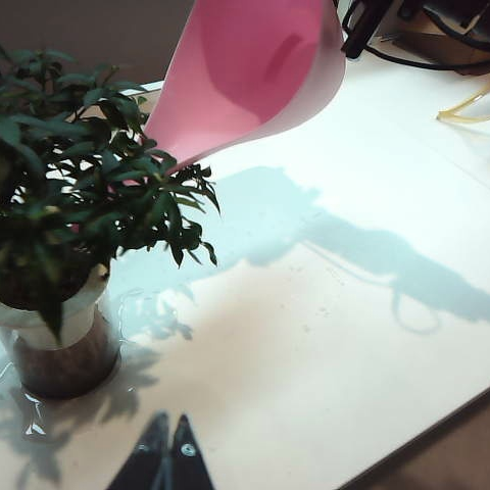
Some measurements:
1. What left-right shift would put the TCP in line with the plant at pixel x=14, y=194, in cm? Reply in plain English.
To be in line with the plant at pixel x=14, y=194, the fingertips should slide 9.5 cm left.
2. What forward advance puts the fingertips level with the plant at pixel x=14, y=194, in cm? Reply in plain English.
The axial distance from the jaws to the plant at pixel x=14, y=194 is 15.2 cm.
